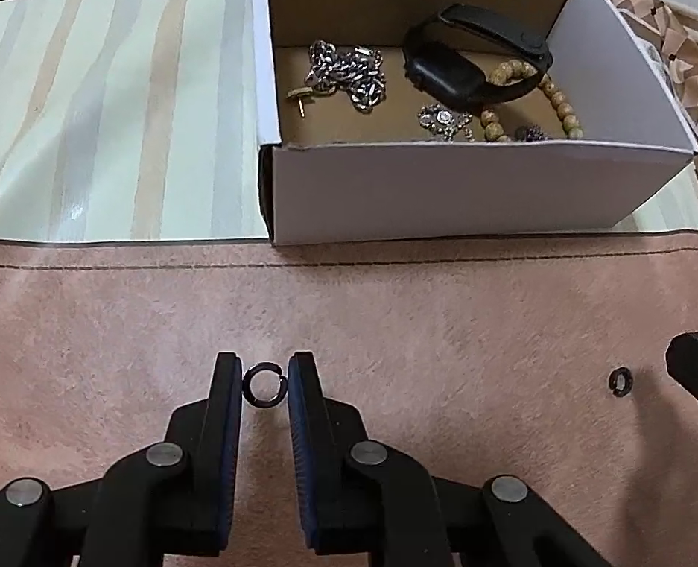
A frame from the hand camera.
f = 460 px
Find the depth of pixel (618, 413).

Around 18.3 centimeters

How far is the pink cloth located at (109, 336) from me, looking through this camera?

Around 16.1 centimeters

What distance separates pixel (243, 235) from the camera?

Around 18.3 centimeters

